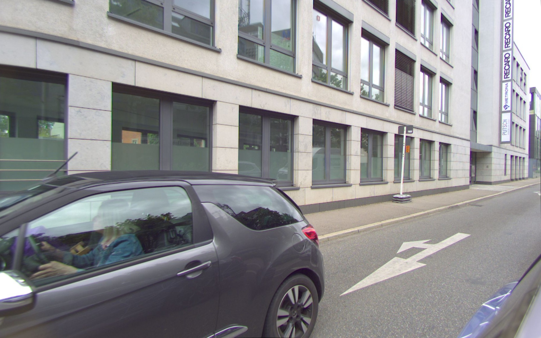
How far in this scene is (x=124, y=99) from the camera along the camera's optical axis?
282 inches

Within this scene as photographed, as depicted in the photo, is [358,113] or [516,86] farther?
[516,86]

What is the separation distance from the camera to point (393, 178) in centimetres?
1171

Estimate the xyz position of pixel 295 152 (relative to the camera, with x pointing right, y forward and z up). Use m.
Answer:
(0.83, 8.13, 0.38)

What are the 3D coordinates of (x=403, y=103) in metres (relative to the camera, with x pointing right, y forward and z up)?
(6.08, 12.47, 2.68)

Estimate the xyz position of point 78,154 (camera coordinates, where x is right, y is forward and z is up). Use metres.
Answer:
(-3.08, 4.58, 0.18)

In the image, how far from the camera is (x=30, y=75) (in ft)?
14.6

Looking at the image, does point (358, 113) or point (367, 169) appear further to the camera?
point (367, 169)

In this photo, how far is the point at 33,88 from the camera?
6.09 meters

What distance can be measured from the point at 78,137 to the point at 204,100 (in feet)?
8.46

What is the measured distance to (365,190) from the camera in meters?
10.4

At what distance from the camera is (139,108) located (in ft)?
26.9

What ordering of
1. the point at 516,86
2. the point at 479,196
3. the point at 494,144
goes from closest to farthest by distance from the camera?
the point at 479,196 < the point at 494,144 < the point at 516,86

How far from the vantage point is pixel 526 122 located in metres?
34.3

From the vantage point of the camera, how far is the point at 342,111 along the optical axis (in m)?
9.34

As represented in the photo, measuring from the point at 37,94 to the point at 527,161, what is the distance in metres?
48.9

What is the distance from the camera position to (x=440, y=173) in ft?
50.3

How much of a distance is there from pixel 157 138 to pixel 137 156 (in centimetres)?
50

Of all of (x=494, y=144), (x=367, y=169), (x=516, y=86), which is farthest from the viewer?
(x=516, y=86)

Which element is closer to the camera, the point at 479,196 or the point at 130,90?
the point at 130,90

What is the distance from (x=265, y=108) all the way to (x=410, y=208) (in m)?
6.31

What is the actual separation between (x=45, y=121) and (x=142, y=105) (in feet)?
11.3

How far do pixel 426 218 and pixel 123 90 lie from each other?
28.0 feet
